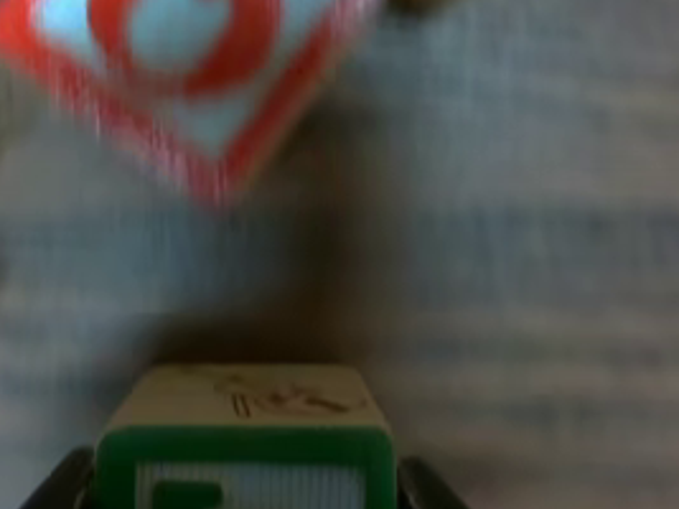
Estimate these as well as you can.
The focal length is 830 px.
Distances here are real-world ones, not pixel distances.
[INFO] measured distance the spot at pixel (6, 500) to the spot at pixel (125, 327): 0.030 m
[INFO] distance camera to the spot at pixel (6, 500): 0.112 m
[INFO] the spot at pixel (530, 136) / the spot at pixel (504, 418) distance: 0.038 m
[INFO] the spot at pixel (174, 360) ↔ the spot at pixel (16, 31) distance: 0.051 m
